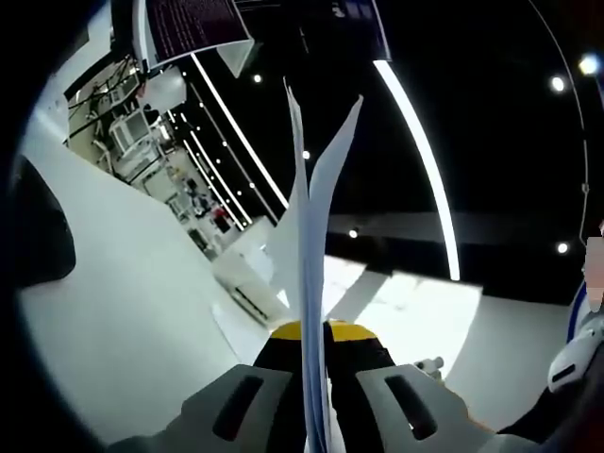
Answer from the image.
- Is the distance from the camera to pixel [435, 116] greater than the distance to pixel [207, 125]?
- no
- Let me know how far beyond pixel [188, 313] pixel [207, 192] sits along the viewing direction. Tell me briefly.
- About 5.26 m further away.
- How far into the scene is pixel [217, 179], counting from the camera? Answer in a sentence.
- Pixel [217, 179] sits about 5.79 m away.
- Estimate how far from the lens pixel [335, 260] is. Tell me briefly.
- 4.87 m, roughly.
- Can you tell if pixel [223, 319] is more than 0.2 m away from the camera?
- yes
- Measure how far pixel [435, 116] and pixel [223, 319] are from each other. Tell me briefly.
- About 2.19 m, straight-line.
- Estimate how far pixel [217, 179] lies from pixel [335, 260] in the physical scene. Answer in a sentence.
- That's roughly 4.49 m.
